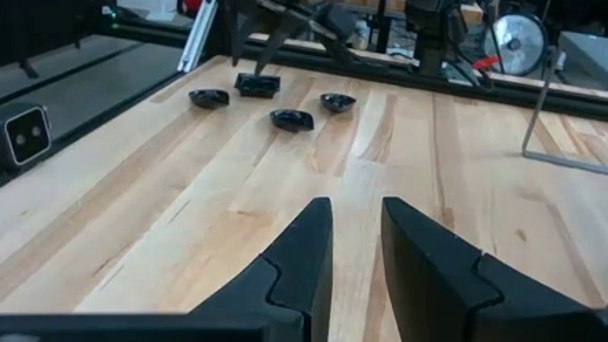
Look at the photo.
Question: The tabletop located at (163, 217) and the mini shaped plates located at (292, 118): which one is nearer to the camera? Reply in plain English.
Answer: Depth-wise, of the tabletop located at (163, 217) and the mini shaped plates located at (292, 118), the nearer is the tabletop.

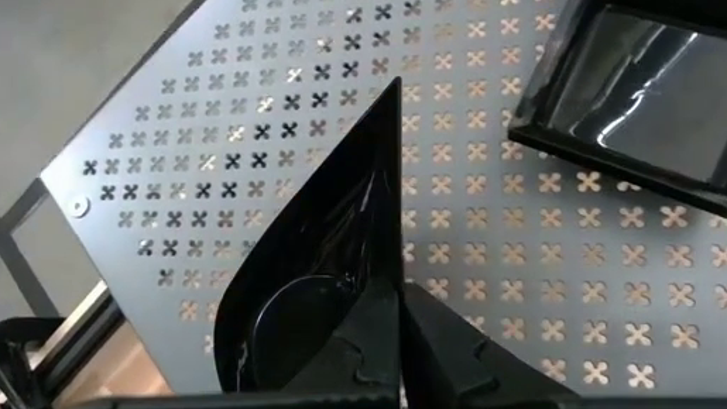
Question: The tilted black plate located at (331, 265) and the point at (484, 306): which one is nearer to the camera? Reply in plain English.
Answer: Depth-wise, of the tilted black plate located at (331, 265) and the point at (484, 306), the nearer is the tilted black plate located at (331, 265).

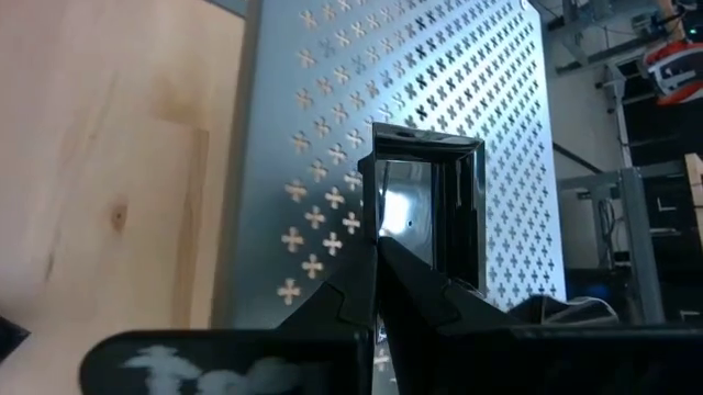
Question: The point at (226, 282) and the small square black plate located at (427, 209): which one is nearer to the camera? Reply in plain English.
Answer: Depth-wise, of the point at (226, 282) and the small square black plate located at (427, 209), the nearer is the point at (226, 282).

